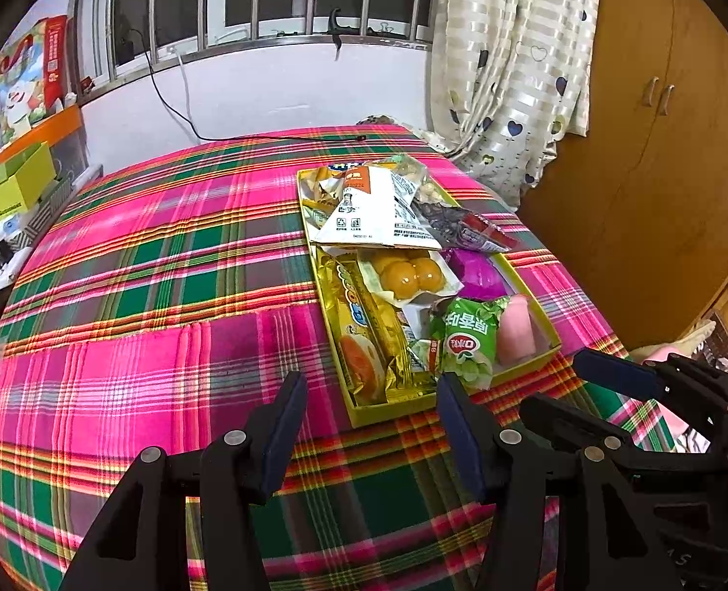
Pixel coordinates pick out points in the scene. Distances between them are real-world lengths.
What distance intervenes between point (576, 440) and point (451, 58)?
0.84 meters

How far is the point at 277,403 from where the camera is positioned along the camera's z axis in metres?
0.10

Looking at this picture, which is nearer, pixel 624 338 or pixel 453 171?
pixel 453 171

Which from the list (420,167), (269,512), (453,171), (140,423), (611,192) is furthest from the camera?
(611,192)

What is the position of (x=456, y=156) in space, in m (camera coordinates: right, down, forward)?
(0.271, -0.413, 0.792)

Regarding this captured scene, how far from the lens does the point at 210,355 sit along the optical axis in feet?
0.64

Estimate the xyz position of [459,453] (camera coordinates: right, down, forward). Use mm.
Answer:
(30, 50, 83)

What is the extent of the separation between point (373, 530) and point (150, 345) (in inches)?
8.13

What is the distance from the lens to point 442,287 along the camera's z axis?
204mm

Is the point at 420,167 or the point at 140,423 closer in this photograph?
the point at 140,423

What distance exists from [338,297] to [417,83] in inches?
31.62

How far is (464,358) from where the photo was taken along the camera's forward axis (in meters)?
0.15

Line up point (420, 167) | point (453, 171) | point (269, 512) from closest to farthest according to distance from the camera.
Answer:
point (269, 512) < point (420, 167) < point (453, 171)

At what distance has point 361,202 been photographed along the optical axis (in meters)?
0.19

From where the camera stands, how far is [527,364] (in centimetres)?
16.8

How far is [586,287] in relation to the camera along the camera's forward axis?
80.2 cm

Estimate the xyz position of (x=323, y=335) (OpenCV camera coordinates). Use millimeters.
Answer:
(-29, 29, 213)

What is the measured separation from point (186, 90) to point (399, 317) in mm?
817

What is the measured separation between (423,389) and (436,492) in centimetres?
6.4

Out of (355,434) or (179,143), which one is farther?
(179,143)

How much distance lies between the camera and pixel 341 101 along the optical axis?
0.70 metres

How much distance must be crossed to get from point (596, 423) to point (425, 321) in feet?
0.43

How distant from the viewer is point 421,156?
47.4cm
